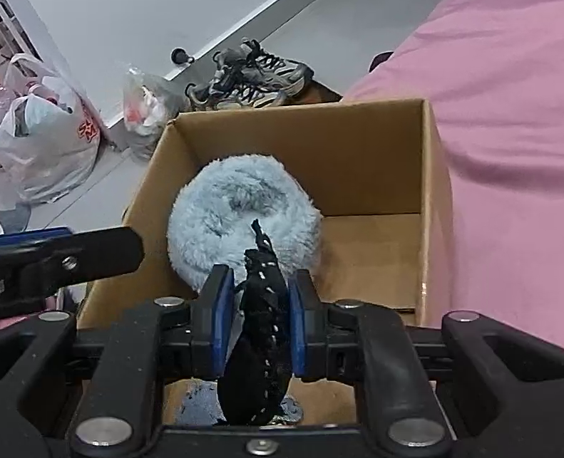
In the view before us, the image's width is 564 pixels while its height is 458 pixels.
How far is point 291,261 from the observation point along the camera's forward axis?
27.3 cm

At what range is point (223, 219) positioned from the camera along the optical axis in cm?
28.4

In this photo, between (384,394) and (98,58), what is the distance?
1.293 m

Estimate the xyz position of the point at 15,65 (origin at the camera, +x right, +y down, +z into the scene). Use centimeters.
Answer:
(-70.3, -41.2, 122.8)

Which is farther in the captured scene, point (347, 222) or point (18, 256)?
point (347, 222)

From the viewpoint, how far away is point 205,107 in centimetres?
117.9

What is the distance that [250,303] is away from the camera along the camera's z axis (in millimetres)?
133

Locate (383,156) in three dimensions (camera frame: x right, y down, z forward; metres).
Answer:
(0.058, -0.041, 0.300)

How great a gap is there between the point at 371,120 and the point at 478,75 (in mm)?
166

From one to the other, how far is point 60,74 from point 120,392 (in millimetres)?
1337

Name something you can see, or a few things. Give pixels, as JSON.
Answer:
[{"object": "blue denim toy", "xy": [200, 404]}, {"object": "black lace scrunchie", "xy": [258, 344]}]

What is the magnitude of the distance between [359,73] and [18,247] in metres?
1.194

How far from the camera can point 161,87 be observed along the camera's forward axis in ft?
3.874

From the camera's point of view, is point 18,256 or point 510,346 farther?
point 18,256

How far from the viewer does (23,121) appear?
1110 mm

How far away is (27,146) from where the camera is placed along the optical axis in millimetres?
1143

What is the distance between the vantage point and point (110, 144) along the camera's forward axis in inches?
53.25

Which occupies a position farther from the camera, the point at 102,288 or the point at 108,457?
the point at 102,288
